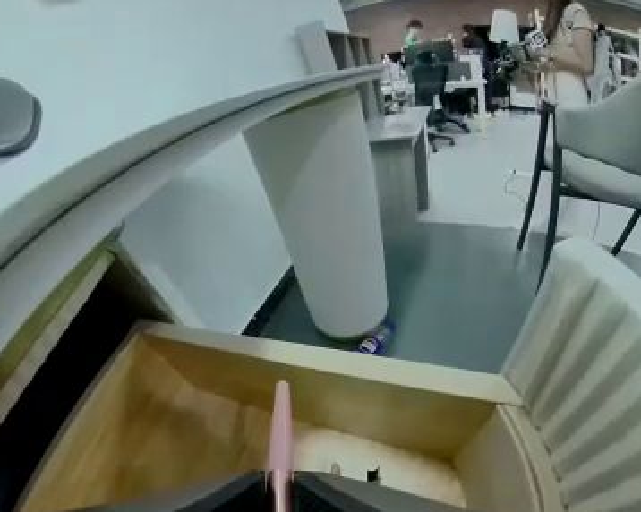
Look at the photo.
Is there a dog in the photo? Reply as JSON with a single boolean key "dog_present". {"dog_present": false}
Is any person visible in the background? Yes, there are people in the background.
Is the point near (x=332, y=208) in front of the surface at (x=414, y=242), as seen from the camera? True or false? true
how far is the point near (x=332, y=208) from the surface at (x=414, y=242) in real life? 80.3 centimeters
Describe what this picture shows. A gripper holds a pink, pointed object over an open wooden drawer beneath a white curved counter, with chairs, desks and people in an office-like room behind.
